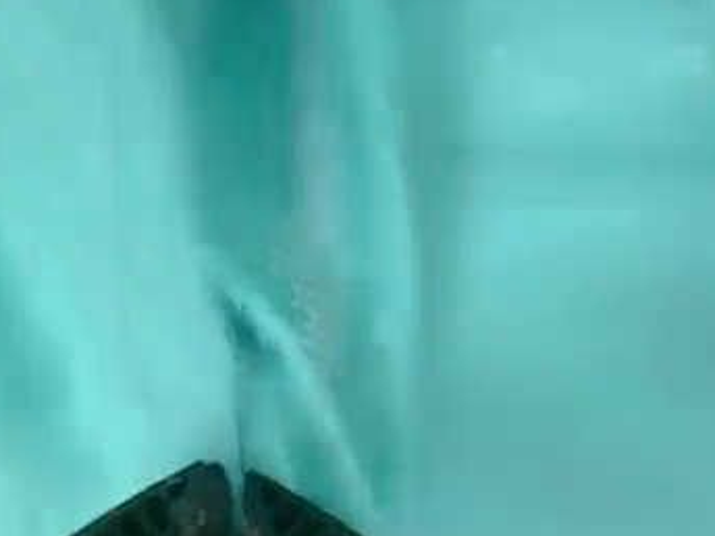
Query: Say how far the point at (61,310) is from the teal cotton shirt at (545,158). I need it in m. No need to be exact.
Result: 0.07 m
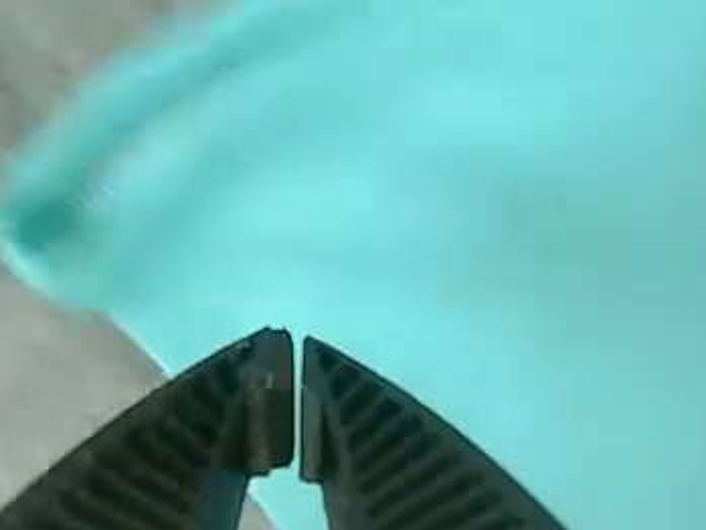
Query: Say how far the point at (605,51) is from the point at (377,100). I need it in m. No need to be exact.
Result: 0.05 m
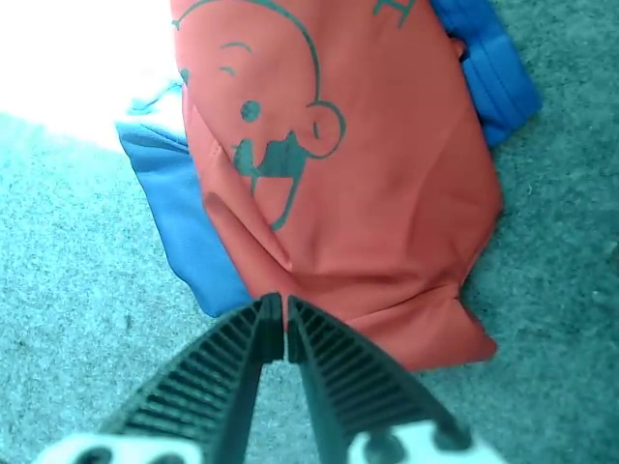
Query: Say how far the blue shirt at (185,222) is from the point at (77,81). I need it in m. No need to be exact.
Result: 0.13 m
